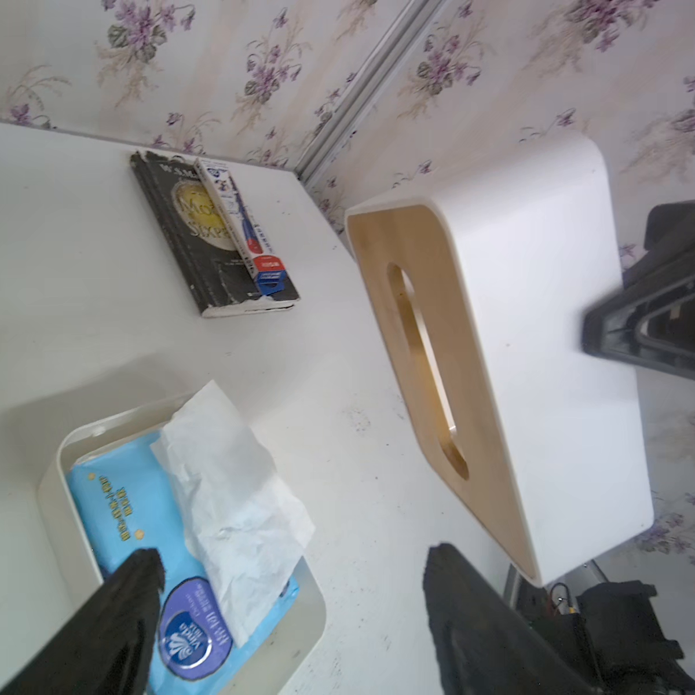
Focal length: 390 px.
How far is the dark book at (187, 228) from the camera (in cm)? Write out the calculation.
Actual size: about 22.7 cm
Edges: (130, 161), (258, 312)
Size in the image = sqrt((258 - 130)^2 + (312 - 161)^2) = 198 px
Distance from the camera = focal length * actual size / size in the image = 390 * 22.7 / 198 = 44.7 cm
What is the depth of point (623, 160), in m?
0.57
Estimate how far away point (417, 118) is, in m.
0.71
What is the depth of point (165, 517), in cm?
23.3
